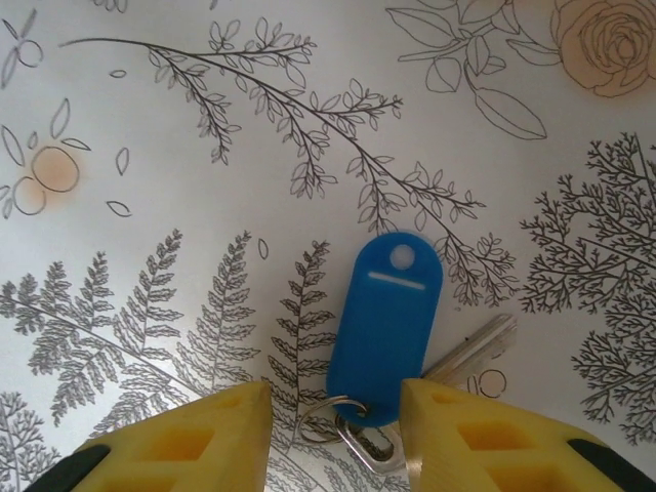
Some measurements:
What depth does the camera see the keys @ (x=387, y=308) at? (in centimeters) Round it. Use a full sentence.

Along the camera's viewing axis, the keys @ (x=387, y=308) is 10 centimetres out.

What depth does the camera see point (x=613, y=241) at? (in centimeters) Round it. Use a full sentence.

Along the camera's viewing axis, point (x=613, y=241) is 10 centimetres out.

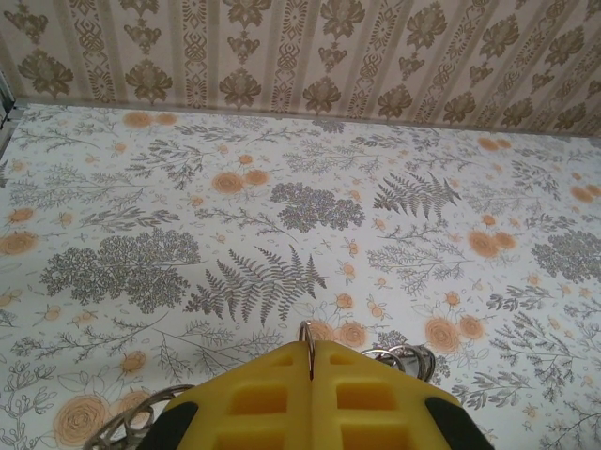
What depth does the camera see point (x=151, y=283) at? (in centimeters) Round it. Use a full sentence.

Along the camera's viewing axis, point (x=151, y=283) is 38 centimetres out.

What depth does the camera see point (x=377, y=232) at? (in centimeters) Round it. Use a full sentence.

Along the camera's viewing axis, point (x=377, y=232) is 49 centimetres out.

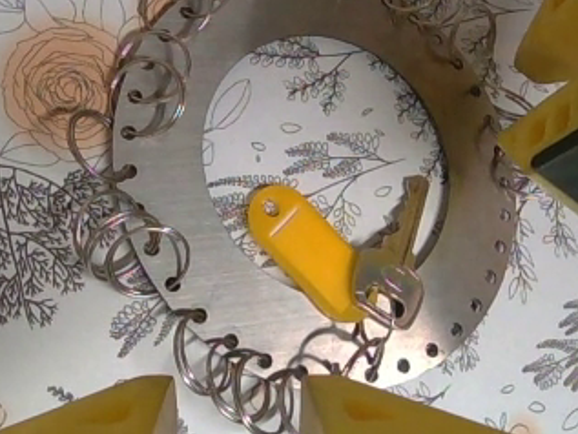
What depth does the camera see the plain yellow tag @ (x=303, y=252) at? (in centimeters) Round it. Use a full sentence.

Along the camera's viewing axis, the plain yellow tag @ (x=303, y=252) is 21 centimetres out.

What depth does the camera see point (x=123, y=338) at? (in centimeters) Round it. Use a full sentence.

Along the camera's viewing axis, point (x=123, y=338) is 19 centimetres out.

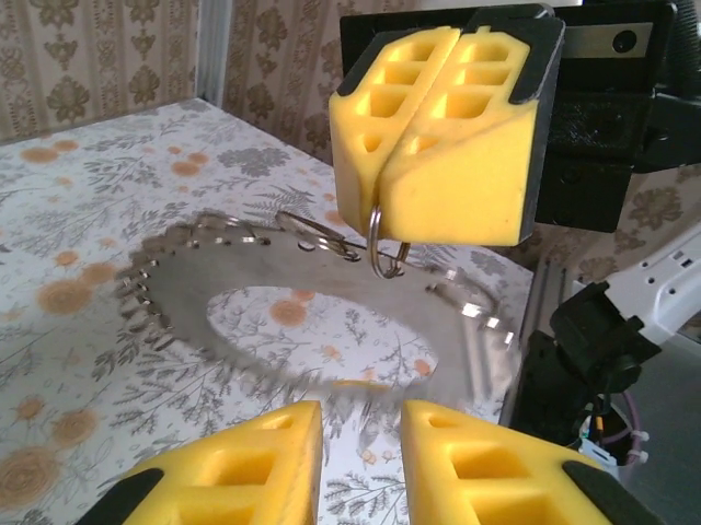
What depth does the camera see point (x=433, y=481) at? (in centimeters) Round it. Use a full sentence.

Along the camera's viewing axis, point (x=433, y=481) is 6 centimetres out.

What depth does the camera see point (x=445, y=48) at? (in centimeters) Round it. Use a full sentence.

Along the camera's viewing axis, point (x=445, y=48) is 11 centimetres out.

